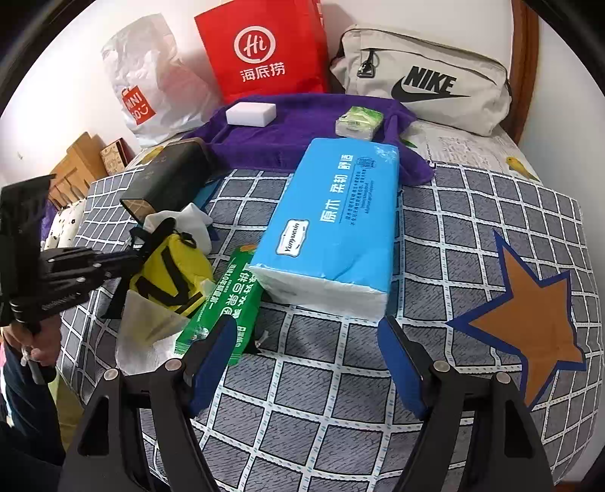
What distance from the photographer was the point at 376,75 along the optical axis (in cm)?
29.4

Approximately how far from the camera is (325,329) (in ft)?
0.537

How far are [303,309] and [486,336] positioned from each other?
151 millimetres

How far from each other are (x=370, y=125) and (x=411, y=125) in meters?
0.107

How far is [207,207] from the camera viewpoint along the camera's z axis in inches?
10.39

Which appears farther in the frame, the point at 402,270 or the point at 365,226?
the point at 402,270

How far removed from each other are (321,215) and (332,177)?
4.0cm

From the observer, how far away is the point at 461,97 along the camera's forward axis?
259 millimetres

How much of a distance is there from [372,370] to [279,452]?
0.087 meters

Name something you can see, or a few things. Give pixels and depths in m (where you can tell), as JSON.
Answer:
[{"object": "pouch", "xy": [177, 265], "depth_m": 0.181}, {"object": "green flat packet", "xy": [223, 306], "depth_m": 0.156}, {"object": "blue tissue pack", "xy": [336, 223], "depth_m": 0.145}, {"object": "red paper bag", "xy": [264, 49]}, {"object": "beige bag", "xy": [423, 83], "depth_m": 0.270}, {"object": "white plastic bag", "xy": [151, 83]}]

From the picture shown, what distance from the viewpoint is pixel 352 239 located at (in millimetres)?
137

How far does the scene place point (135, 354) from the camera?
0.158m

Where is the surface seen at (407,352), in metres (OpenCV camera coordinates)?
(0.040, 0.038, 0.081)

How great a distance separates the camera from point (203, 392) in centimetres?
6.8

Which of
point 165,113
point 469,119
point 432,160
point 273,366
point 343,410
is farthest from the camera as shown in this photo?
point 165,113

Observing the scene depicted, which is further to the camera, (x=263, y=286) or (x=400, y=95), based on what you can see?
(x=400, y=95)

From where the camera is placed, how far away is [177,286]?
0.583 ft

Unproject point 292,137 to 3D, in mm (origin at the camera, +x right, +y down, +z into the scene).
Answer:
(-22, -179, 315)
